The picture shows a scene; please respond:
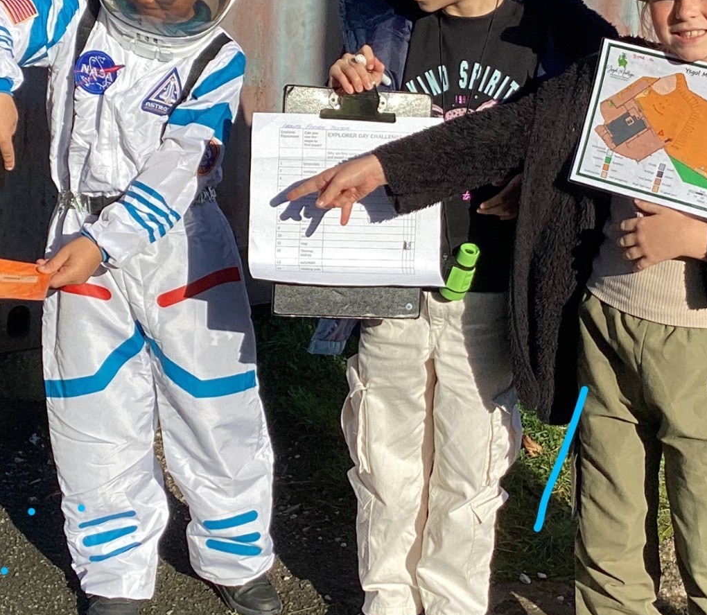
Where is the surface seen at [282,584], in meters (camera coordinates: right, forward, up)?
(-0.21, 3.84, -0.81)

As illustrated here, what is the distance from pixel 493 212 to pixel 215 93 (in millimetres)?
752

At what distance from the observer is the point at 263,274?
10.1ft

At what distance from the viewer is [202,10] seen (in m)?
3.19

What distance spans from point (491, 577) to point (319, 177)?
1.53 meters

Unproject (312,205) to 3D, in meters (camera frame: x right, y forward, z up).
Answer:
(-0.10, 3.11, 0.24)

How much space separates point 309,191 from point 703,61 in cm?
93

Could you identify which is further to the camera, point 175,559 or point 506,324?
point 175,559

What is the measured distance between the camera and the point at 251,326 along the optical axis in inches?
139

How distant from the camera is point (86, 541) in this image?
3536 millimetres

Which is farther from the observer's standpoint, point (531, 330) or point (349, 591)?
point (349, 591)

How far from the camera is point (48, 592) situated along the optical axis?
3763mm

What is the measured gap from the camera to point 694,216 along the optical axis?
9.29ft

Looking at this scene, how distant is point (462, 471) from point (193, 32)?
1.28m

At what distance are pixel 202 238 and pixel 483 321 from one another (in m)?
0.76

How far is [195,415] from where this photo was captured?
3465mm

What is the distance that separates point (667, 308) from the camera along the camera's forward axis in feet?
9.64

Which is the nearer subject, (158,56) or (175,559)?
(158,56)

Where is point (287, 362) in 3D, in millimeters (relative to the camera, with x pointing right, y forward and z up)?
(-252, 5064, -214)

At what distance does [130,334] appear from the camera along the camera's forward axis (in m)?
3.40

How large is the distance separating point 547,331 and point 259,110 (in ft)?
7.25
